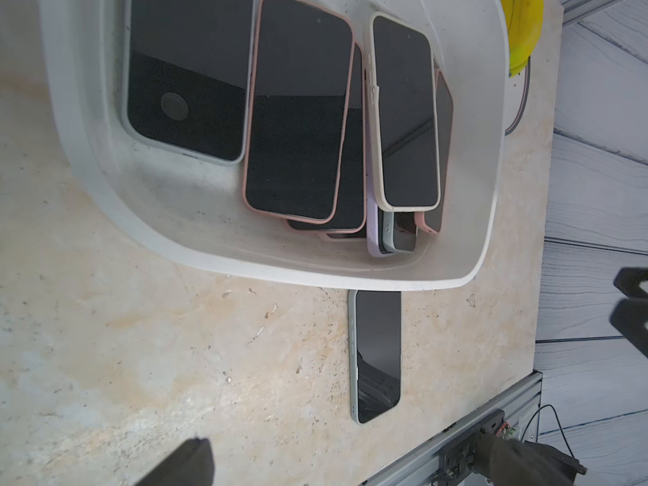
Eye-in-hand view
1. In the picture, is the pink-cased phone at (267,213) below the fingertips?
no
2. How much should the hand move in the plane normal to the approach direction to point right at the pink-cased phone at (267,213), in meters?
left 0.057 meters; up 0.021 meters
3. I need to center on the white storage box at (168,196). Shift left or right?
left
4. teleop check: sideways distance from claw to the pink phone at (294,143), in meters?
left 0.036 meters
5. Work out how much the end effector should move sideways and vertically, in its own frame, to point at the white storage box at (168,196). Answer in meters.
left 0.117 meters; up 0.040 meters
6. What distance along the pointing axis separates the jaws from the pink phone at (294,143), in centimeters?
approximately 19.0 centimeters
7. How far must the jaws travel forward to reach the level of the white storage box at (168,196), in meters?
approximately 0.142 meters
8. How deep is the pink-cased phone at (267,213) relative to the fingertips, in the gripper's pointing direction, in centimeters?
approximately 16.8 centimeters
